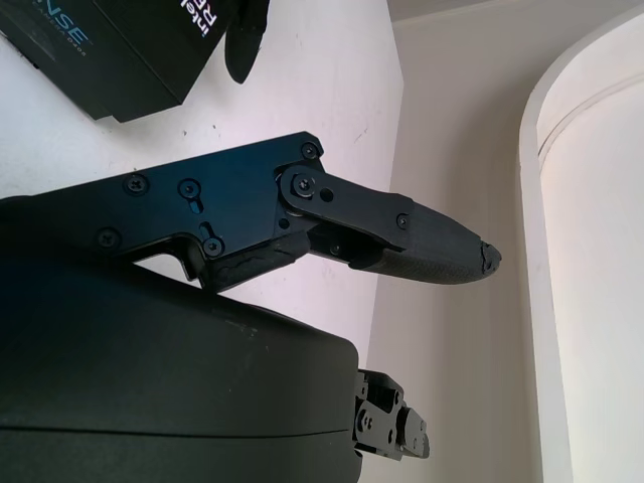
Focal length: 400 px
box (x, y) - (92, 51)
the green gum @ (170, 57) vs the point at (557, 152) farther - green gum not found
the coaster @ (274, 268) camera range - not in frame
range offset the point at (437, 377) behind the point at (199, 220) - 56 cm
